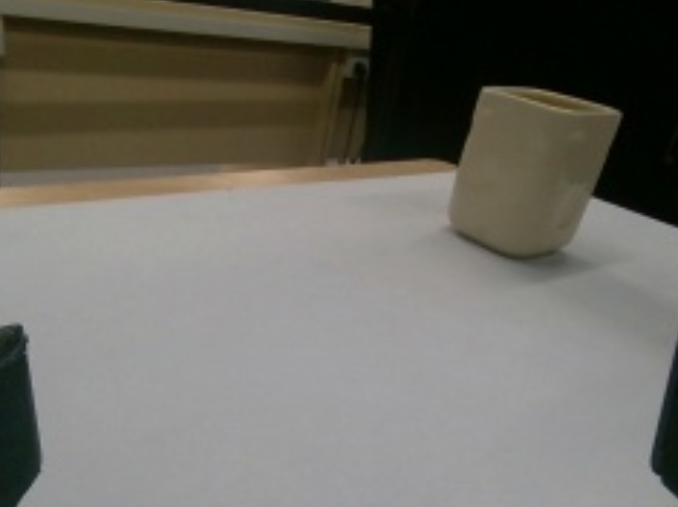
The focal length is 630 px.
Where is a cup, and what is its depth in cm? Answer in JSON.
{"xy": [540, 133], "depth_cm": 42.1}
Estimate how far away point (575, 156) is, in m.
0.428
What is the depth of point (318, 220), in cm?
47.8
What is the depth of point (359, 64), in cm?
185.3
